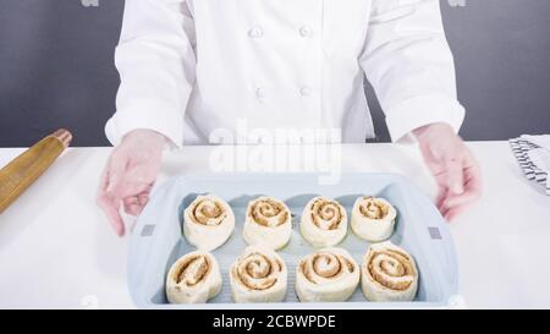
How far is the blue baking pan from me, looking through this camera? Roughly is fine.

Approximately 1028 millimeters

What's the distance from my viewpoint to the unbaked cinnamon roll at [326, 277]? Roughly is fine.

Approximately 909 millimeters

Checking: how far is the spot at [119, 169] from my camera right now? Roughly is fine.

Approximately 1001 millimeters

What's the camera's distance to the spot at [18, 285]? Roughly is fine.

Approximately 907 millimeters

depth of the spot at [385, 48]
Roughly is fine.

Approximately 1189 millimeters

